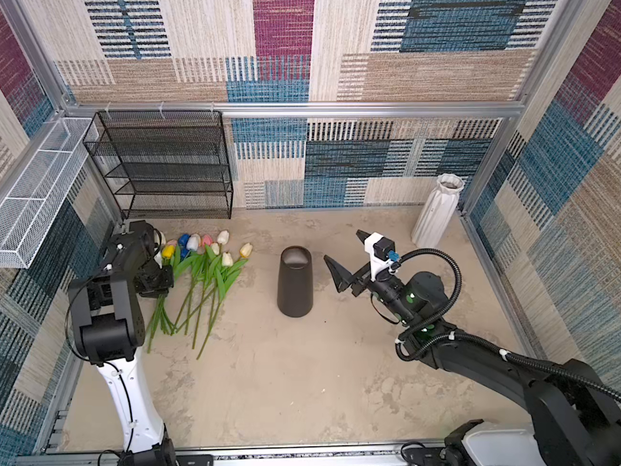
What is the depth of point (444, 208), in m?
0.99
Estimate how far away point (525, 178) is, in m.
1.00
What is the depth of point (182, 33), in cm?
83.2
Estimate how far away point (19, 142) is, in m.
0.81
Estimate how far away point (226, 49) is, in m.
0.86
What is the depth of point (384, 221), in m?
1.22
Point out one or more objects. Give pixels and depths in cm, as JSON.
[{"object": "black tapered vase", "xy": [295, 299], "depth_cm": 97.4}, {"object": "black wire shelf rack", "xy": [154, 164], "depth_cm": 112.6}]
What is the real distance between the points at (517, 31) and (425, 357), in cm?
79.5
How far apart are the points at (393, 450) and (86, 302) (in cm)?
69.3
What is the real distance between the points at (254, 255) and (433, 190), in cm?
54.3
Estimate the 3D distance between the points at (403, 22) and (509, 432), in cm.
84.7
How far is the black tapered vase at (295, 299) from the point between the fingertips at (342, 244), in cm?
26.5
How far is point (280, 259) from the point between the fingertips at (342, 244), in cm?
15.6
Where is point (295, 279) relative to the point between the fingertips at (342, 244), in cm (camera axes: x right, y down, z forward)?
-9.4, 8.8, 12.8
